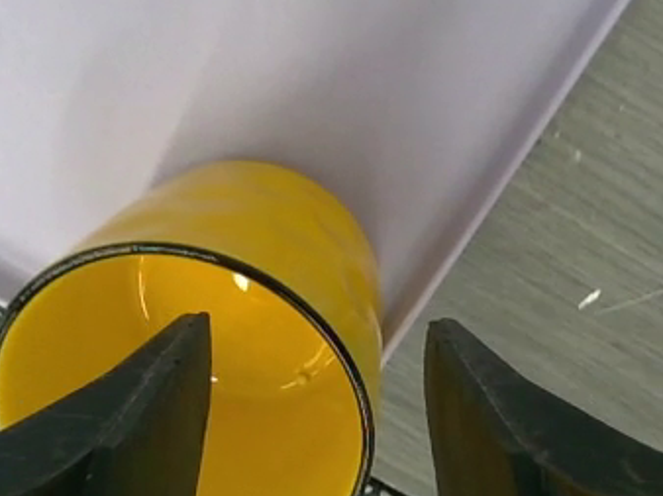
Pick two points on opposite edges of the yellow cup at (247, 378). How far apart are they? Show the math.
Real span ≈ 7.8 cm
Edges: (83, 248), (367, 473)
Apparent span = √((367 − 83)² + (473 − 248)²) = 362 px
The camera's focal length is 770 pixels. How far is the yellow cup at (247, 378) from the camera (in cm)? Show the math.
Distance from the camera = focal length × real span ÷ apparent span = 770 × 7.8 ÷ 362 = 16.6 cm
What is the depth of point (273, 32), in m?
0.22
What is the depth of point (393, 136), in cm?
22.8
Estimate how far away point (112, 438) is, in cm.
8.6
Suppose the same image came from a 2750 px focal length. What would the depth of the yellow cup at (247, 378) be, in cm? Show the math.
Distance from the camera = focal length × real span ÷ apparent span = 2750 × 7.8 ÷ 362 = 59.3 cm
